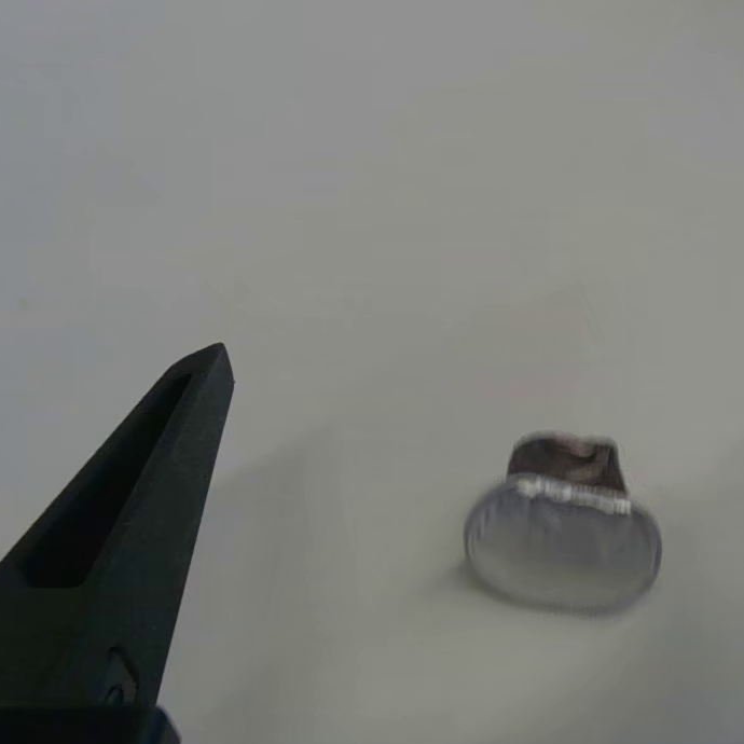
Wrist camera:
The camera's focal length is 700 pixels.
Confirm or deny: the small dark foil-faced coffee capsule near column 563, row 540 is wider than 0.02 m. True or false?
True.

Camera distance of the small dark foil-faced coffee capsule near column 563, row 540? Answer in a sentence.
The distance from the camera to the small dark foil-faced coffee capsule near column 563, row 540 is 0.126 m.

